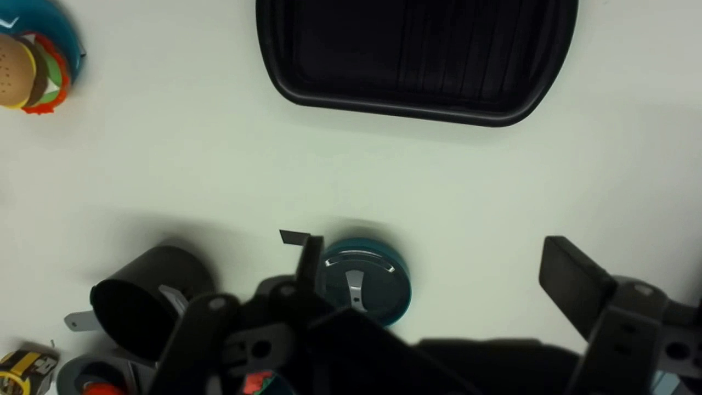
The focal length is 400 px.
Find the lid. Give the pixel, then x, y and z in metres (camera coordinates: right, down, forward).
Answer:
[378,286], at (0.027, 0.093, 0.429)

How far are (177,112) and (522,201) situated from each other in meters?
0.37

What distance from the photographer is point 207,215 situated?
46.8 centimetres

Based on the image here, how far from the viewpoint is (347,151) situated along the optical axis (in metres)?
0.41

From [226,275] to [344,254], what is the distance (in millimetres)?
173

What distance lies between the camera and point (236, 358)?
0.11 m

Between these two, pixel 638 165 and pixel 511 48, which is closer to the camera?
pixel 511 48

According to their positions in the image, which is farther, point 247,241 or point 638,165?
point 247,241

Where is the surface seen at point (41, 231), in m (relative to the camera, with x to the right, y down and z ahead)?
(-0.399, 0.042, 0.516)

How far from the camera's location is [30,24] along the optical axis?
1.296 ft

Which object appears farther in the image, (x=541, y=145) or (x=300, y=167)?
(x=300, y=167)

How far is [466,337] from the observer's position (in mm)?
484

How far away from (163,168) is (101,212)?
0.372ft

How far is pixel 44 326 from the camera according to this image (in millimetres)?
591

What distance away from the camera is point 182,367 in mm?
86

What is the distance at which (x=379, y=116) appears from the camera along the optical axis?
1.281 ft

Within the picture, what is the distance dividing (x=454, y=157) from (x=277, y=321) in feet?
1.05

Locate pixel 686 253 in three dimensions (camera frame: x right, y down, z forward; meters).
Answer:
(0.332, 0.054, 0.401)
